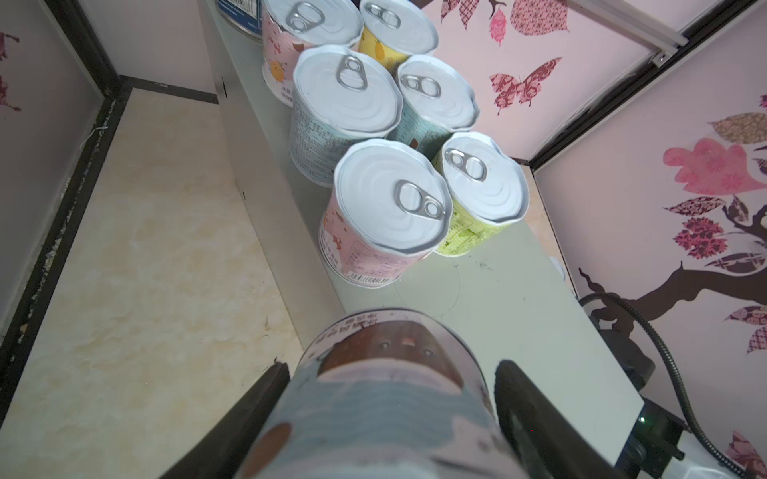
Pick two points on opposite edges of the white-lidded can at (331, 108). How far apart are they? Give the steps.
True size ≈ 6.1 cm
Opposite edges: (295, 70), (361, 140)
Apparent size = sqrt((361 - 295)^2 + (140 - 70)^2) = 96 px
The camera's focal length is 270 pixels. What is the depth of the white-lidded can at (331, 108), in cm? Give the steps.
Depth = focal length * true size / apparent size = 270 * 6.1 / 96 = 17.2 cm
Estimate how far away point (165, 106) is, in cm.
55.9
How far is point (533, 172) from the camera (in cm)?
99.9
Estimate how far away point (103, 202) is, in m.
0.453
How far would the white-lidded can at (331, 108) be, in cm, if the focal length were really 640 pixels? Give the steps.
Depth = focal length * true size / apparent size = 640 * 6.1 / 96 = 40.7 cm
